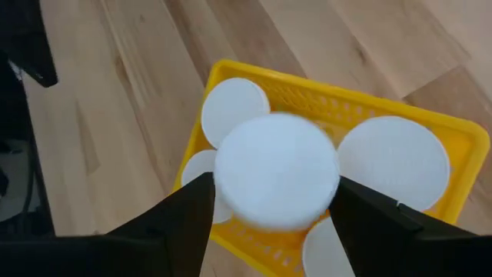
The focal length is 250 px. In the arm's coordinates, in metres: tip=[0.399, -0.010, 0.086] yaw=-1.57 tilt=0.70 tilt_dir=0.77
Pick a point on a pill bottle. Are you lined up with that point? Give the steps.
Pill bottle: pixel (277, 171)
Where the gripper would land if it went straight down: (274, 181)
Offset right in the image ≈ 0.010 m
Offset up in the image ≈ 0.004 m
Image right, in the arm's axes = (cos(yaw), sin(yaw)) = (cos(-1.57), sin(-1.57)) = (0.001, -1.000)
Image up, in the arm's axes = (-sin(yaw), cos(yaw)) = (1.000, 0.001)
Move = offset right × image right + offset up × image up = 0.010 × (0.001, -1.000) + 0.004 × (1.000, 0.001) = (0.004, -0.010) m
New position = tip + move = (0.399, -0.010) + (0.004, -0.010) = (0.403, -0.020) m
Length of the move = √(0.004² + (-0.010)²) = 0.011 m
Lined up (within 0.02 m)? 0.011 < 0.02, so yes
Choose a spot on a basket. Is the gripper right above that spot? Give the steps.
Basket: pixel (461, 138)
Where the gripper would land if it went straight down: (274, 181)
Offset right in the image ≈ 0.072 m
Offset up in the image ≈ 0.018 m
Image right, in the arm's axes = (cos(yaw), sin(yaw)) = (cos(-1.57), sin(-1.57)) = (0.001, -1.000)
Image up, in the arm's axes = (-sin(yaw), cos(yaw)) = (1.000, 0.001)
Move = offset right × image right + offset up × image up = 0.072 × (0.001, -1.000) + 0.018 × (1.000, 0.001) = (0.018, -0.072) m
New position = tip + move = (0.399, -0.010) + (0.018, -0.072) = (0.417, -0.082) m
Length of the move = √(0.018² + (-0.072)²) = 0.074 m
Lined up (within 0.02 m)? 0.074 ≥ 0.02, so no
